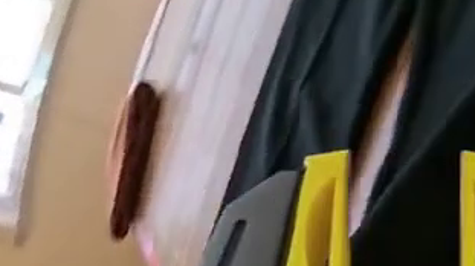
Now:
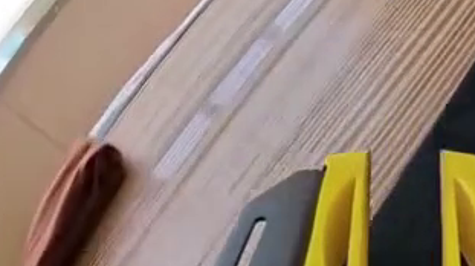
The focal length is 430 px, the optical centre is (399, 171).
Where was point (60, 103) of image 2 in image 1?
[99, 91]
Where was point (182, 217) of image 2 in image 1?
[202, 87]
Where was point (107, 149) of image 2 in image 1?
[144, 80]
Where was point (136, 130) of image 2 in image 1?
[162, 66]
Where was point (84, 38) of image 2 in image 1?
[100, 33]
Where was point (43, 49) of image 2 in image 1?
[70, 55]
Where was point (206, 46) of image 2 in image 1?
out of view
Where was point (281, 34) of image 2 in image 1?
out of view
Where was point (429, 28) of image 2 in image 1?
out of view
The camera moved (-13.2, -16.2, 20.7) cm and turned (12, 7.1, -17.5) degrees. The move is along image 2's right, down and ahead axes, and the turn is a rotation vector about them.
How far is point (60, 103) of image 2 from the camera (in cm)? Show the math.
Same point in image 1: (99, 91)
Lens distortion: too large to triangulate
Depth by eye ≈ 110.3 cm
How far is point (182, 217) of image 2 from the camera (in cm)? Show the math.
Same point in image 1: (202, 87)
Lens distortion: too large to triangulate
Depth by eye ≈ 45.0 cm
